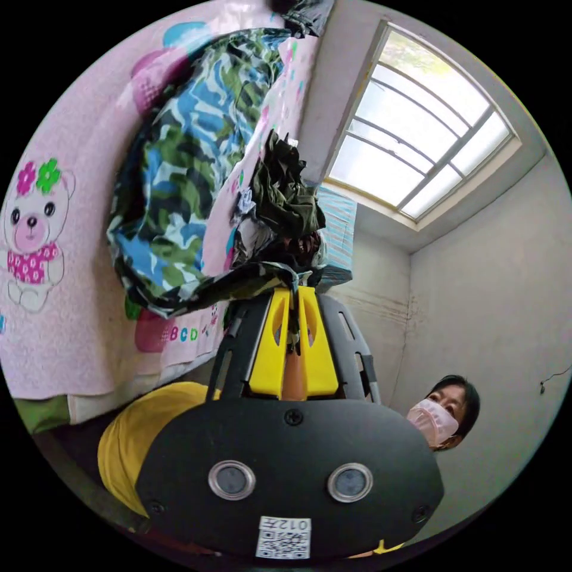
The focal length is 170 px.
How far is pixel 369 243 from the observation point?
9.038 feet

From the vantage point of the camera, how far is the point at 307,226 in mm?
851

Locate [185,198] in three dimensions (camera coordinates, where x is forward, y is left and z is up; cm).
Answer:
(23.3, 18.0, 16.1)

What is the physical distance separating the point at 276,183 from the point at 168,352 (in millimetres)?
874

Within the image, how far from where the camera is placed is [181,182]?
0.208 metres

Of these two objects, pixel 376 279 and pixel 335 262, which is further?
pixel 376 279

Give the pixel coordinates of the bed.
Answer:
[65,333]

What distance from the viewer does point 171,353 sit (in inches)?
13.51

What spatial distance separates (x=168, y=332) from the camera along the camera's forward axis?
31.6 cm

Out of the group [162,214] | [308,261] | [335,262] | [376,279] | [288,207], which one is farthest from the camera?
[376,279]

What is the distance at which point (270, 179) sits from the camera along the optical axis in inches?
28.52

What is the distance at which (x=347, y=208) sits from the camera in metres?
2.021

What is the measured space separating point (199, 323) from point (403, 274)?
3.332 meters

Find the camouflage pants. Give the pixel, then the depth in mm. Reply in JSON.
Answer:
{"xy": [185, 179], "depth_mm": 211}

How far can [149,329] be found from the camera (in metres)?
0.244

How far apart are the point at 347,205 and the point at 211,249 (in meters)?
2.131

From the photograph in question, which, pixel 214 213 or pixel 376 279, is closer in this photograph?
pixel 214 213

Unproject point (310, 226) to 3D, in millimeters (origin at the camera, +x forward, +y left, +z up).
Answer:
(866, -117, 349)

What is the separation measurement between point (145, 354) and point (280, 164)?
957mm
